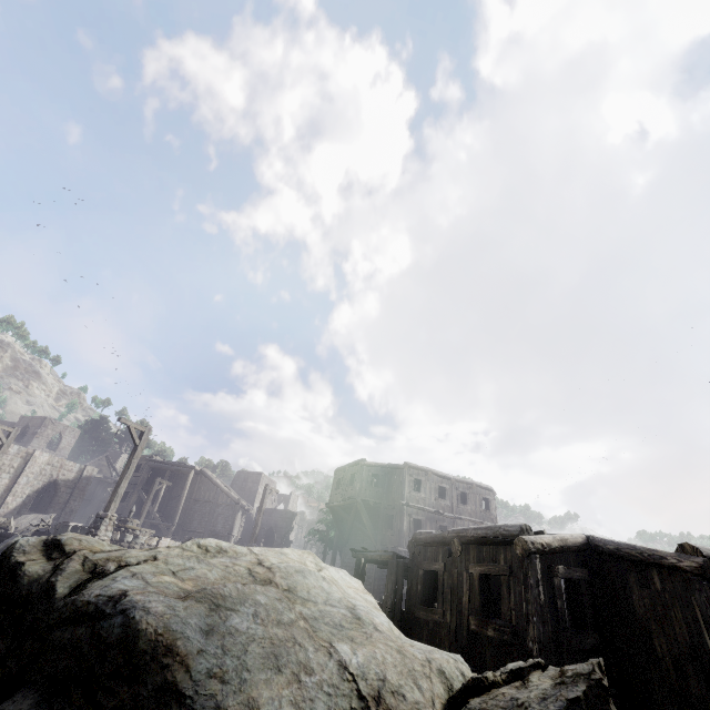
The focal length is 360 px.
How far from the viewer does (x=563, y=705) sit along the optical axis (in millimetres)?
3750

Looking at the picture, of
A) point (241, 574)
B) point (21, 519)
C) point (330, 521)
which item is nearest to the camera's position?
point (241, 574)

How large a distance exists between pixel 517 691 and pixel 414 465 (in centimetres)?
2273

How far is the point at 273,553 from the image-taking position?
6473mm

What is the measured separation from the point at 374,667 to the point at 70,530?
61.7 ft

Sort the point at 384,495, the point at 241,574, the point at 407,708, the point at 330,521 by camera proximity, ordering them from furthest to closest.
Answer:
the point at 330,521 > the point at 384,495 > the point at 241,574 > the point at 407,708

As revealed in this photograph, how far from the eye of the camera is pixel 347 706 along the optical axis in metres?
3.99

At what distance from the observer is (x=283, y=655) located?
13.2 feet

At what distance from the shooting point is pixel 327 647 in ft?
14.6

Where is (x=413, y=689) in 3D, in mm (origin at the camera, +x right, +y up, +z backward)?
(743, -4266, -4527)

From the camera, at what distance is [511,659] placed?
7.56m

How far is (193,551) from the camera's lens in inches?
217

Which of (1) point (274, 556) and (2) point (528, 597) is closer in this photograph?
(1) point (274, 556)

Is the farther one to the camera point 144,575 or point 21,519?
point 21,519

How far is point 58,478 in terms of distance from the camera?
3422 centimetres

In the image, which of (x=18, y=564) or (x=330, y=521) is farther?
(x=330, y=521)

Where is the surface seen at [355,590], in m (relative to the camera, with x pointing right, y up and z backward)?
(0.01, -4.50, -6.77)

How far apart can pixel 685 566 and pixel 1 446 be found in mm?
28004

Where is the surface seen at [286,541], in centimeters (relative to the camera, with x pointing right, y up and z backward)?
(-966, -2648, -5028)

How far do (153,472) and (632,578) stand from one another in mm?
41251

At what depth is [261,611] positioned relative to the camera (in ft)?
14.4

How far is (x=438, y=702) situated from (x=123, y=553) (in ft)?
14.9

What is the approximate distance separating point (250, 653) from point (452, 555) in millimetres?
7911
